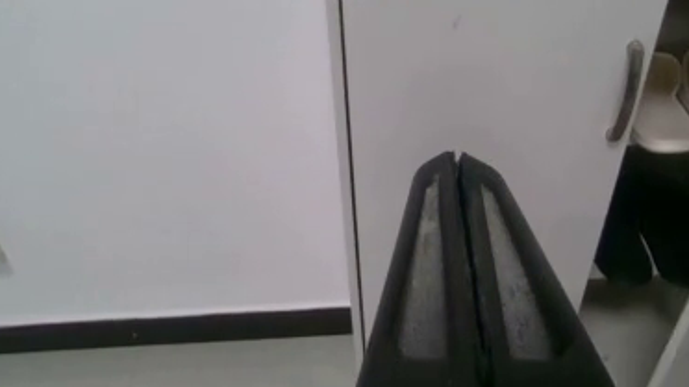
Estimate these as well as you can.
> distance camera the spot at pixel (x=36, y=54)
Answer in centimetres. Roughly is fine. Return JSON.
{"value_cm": 76}
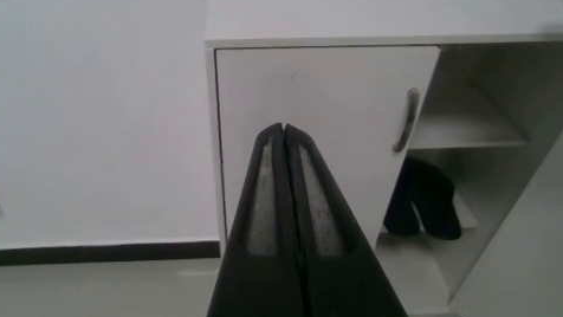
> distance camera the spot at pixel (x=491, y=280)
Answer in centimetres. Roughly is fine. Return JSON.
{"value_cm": 76}
